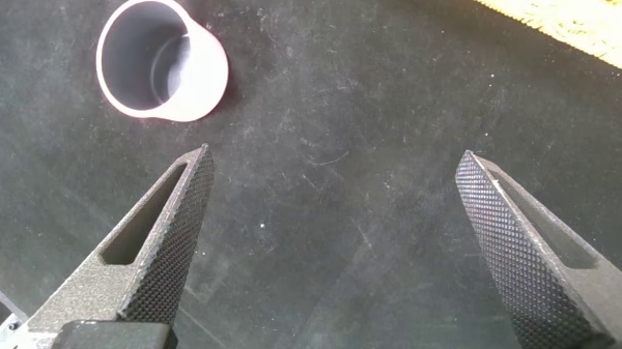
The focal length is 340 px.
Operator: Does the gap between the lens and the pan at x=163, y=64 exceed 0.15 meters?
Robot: Yes
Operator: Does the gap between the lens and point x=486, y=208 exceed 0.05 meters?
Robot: Yes
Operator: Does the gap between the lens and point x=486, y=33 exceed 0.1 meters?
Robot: Yes
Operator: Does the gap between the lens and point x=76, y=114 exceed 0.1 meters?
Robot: Yes
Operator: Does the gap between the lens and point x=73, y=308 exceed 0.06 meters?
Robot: Yes
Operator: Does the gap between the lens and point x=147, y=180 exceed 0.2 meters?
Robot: Yes
